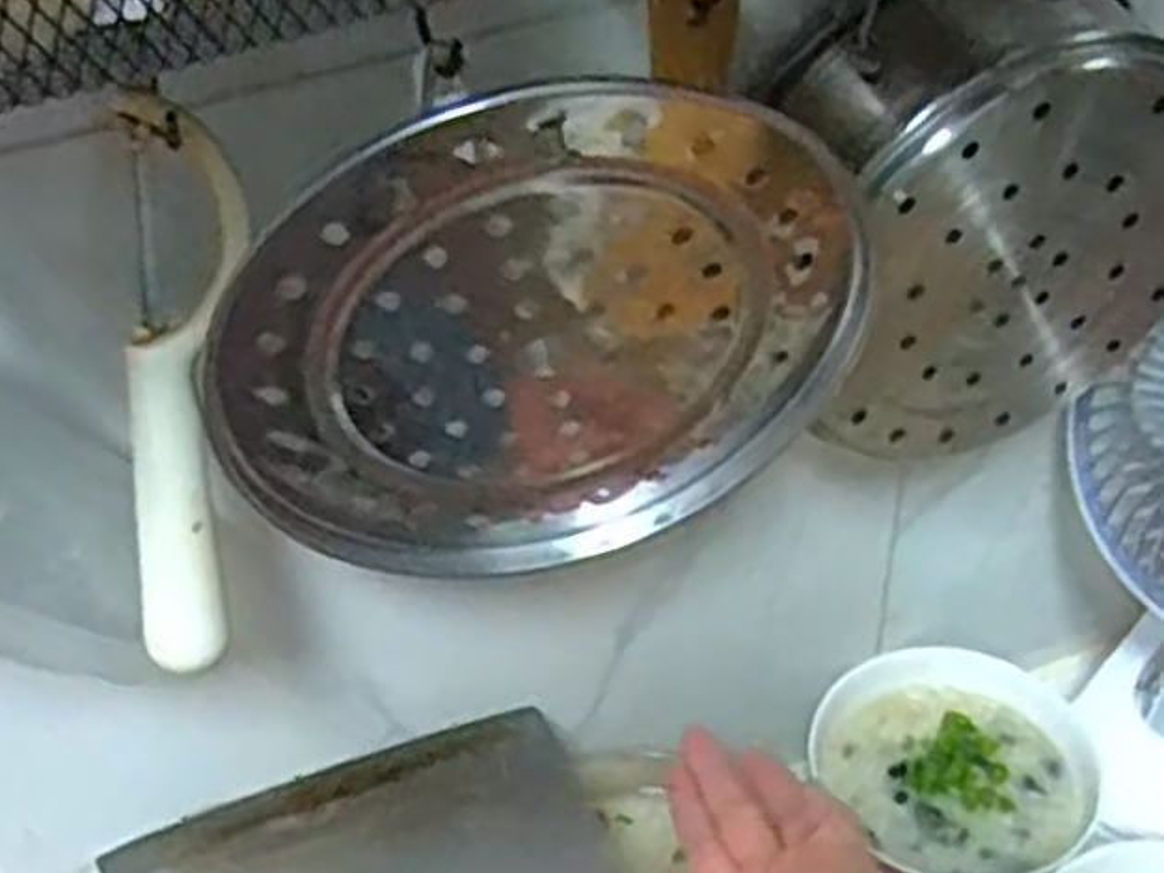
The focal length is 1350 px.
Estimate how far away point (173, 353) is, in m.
0.348
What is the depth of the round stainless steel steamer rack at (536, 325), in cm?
39.0
